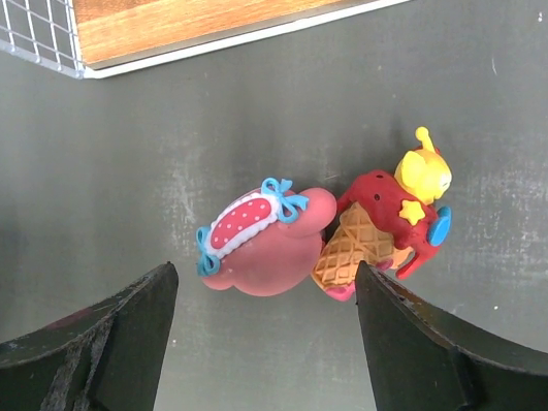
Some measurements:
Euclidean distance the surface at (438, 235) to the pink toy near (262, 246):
62 millimetres
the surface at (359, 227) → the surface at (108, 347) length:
98 millimetres
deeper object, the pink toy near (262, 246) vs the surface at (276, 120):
the surface at (276, 120)
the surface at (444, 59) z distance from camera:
172 millimetres
